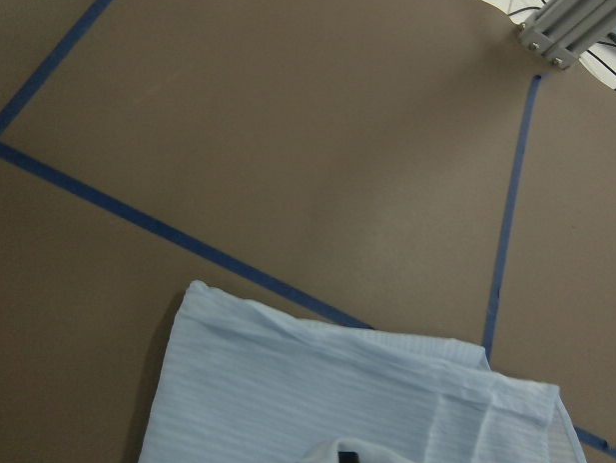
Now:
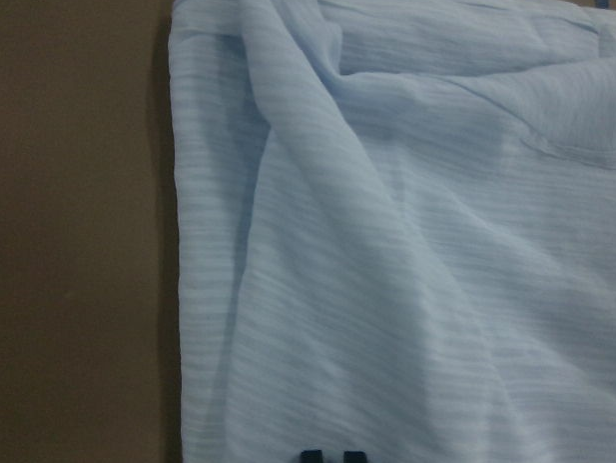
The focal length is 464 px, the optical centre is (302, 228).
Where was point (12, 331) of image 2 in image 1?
[27, 445]
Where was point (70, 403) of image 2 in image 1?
out of view
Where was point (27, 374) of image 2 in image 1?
out of view
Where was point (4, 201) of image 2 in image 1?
[55, 361]
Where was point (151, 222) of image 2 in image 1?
[133, 396]
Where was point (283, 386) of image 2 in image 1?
out of view
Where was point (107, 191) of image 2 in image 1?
[115, 370]
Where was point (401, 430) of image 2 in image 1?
out of view
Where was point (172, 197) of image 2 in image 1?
[152, 383]
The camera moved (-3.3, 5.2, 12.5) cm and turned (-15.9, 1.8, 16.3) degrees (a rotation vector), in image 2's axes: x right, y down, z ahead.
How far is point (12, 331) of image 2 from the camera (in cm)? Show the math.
Same point in image 1: (27, 445)
Lens distortion: small
Without the rotation = (27, 445) rotated by (15.9, -1.8, -16.3) degrees = (86, 369)
Parallax in x = 86 − 12 = 74 px
Pixels from centre = 86 − 302 = -216 px
Depth = (focal length × move right − pixels from centre × move ahead) / parallax = (464 × (-3.3) − (-216) × 12.5) / 74 = (-1531.2 − (-2700)) / 74 = 1168.8 / 74 = 15.8 cm
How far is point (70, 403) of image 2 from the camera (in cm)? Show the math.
Same point in image 1: out of view, so can't triangulate
Depth by eye ≈ 16.5 cm
